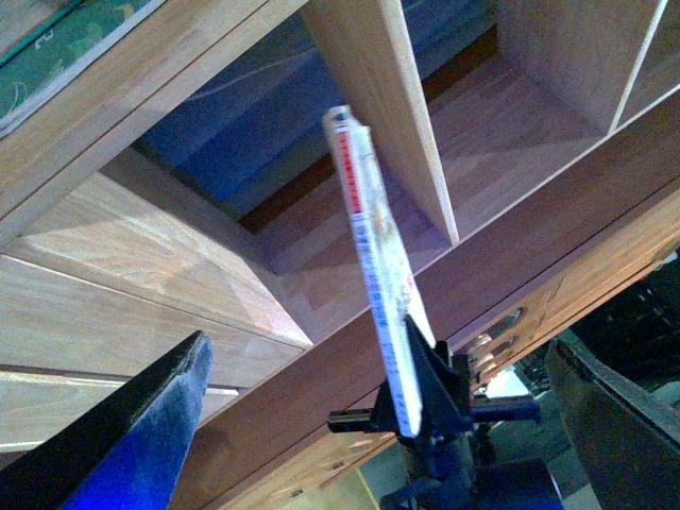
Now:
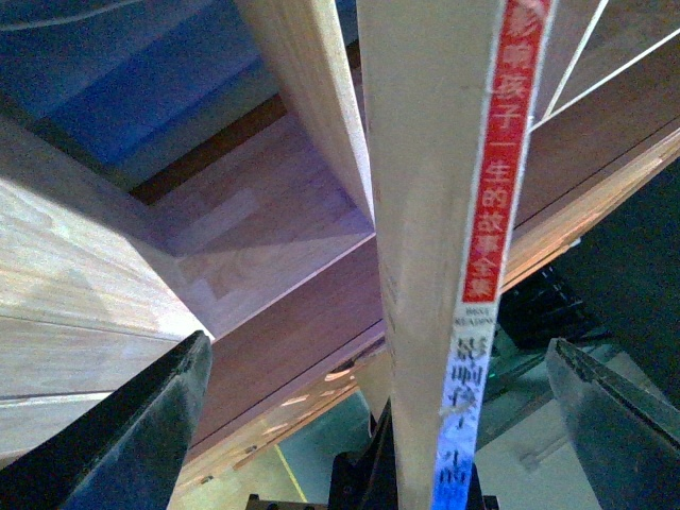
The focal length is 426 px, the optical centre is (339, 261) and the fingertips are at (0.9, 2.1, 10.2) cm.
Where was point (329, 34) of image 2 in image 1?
[408, 73]
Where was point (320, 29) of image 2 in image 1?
[401, 71]
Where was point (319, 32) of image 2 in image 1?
[401, 74]
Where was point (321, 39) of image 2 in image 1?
[402, 80]
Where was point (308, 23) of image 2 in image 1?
[392, 69]
